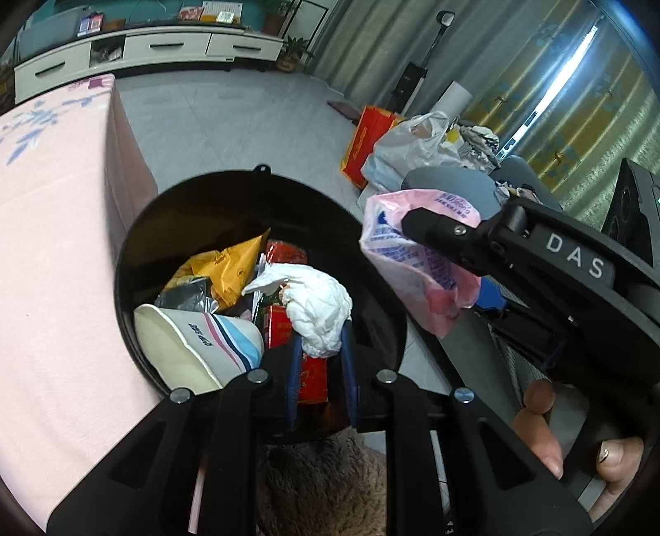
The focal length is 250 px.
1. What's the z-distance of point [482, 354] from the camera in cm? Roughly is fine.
52 cm
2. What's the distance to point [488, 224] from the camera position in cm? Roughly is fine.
8 cm
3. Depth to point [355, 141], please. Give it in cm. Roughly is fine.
98 cm
